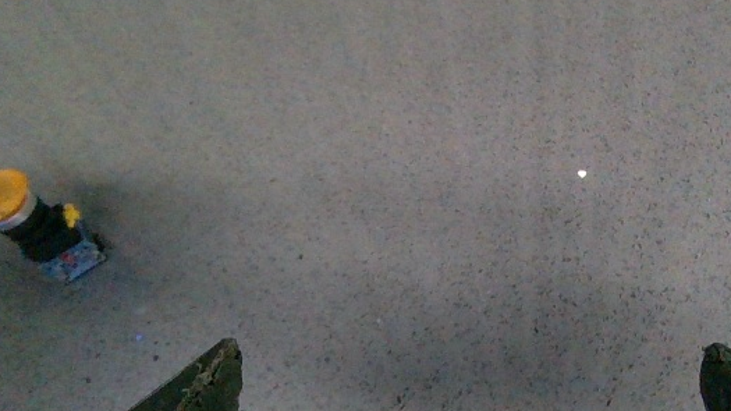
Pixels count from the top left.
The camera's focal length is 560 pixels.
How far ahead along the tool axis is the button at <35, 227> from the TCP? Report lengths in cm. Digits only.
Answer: 19.8
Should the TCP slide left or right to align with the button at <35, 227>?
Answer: left
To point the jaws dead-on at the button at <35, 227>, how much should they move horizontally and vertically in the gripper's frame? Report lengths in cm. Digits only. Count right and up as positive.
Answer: [-23.3, -8.5]
